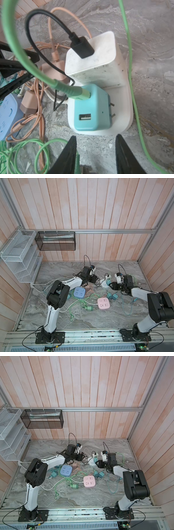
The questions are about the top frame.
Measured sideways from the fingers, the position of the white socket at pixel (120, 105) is three centimetres to the right.
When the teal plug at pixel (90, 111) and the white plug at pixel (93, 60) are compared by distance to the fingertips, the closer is the teal plug.
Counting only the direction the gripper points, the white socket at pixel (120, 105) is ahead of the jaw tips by three centimetres.
